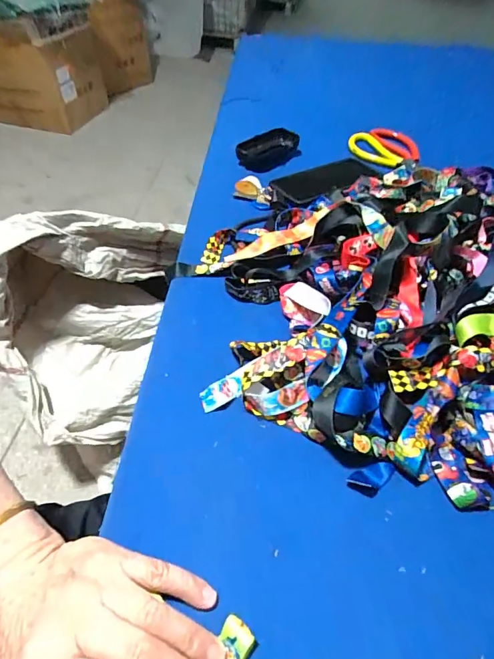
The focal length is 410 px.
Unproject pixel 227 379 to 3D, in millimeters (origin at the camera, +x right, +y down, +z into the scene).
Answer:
(-18, 45, 375)

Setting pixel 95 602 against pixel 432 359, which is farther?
pixel 432 359

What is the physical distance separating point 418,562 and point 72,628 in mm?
227

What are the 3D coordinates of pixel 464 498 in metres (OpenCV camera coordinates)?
(0.164, 0.128, 0.312)

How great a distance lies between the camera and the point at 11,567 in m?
0.27

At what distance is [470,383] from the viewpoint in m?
0.34

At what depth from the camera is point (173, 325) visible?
420 mm

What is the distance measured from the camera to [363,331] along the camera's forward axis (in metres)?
0.38

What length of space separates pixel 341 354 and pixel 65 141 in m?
2.24

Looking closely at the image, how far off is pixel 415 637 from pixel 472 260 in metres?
0.33

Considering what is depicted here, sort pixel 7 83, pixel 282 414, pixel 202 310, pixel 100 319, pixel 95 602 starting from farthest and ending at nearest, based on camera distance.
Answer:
pixel 7 83 > pixel 100 319 > pixel 202 310 > pixel 282 414 > pixel 95 602

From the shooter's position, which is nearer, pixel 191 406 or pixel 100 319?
pixel 191 406

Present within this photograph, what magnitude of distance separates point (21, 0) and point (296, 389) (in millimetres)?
2419

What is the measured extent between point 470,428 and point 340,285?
164 millimetres

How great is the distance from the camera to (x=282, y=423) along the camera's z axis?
35.8cm

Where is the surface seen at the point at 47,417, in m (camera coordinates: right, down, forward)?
(-0.434, 0.191, 0.900)

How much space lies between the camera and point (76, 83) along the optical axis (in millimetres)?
2248

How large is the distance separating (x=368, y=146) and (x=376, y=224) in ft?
1.06

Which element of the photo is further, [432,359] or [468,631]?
[432,359]

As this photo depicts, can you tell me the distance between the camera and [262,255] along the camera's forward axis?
484 millimetres

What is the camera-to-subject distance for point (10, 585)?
10.26 inches

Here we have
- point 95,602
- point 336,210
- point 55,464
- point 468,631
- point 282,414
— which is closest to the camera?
point 95,602

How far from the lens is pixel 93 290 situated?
0.97 metres
